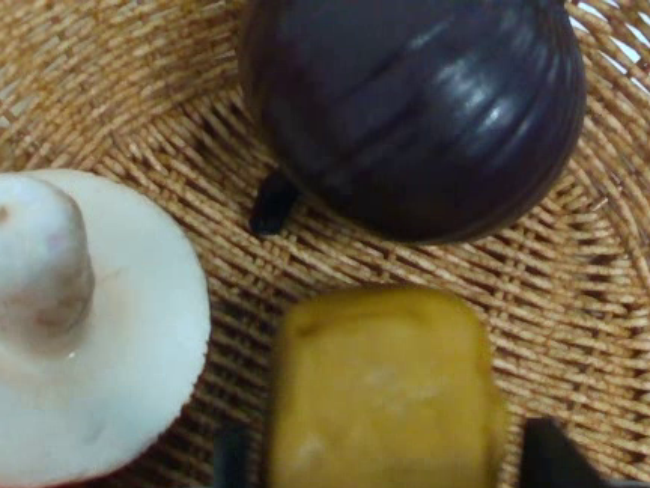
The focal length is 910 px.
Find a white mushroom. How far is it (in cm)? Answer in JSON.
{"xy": [29, 333], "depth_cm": 18.0}
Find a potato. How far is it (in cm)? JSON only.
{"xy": [381, 430], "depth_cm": 18.2}
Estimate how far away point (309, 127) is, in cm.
19.0
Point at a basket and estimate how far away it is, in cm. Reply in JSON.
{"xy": [637, 378], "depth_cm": 24.3}
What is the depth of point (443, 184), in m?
0.19
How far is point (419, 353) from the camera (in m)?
0.19
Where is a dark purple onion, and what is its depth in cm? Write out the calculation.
Position in the image: (419, 106)
Edge pixels: (255, 122), (581, 122)
Span in the image = 581 − 255 = 326 px
Physical span ≈ 6.9 cm
Distance = focal length × physical span / span in the image = 910 × 6.9 / 326 = 19.3 cm
